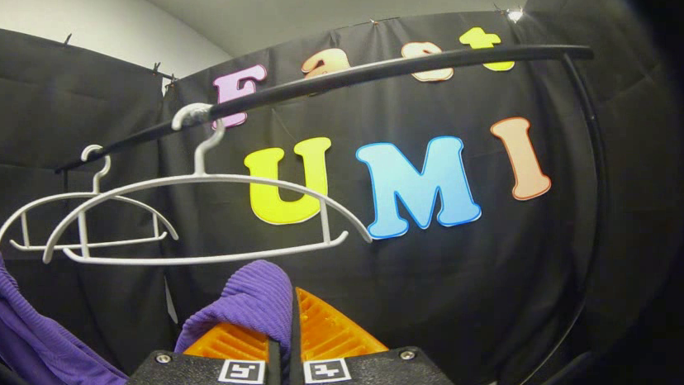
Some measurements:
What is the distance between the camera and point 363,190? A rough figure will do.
31 in
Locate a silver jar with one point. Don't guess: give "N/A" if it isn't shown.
N/A
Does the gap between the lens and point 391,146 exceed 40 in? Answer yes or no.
No
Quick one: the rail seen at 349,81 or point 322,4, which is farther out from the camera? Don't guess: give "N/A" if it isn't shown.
Point 322,4
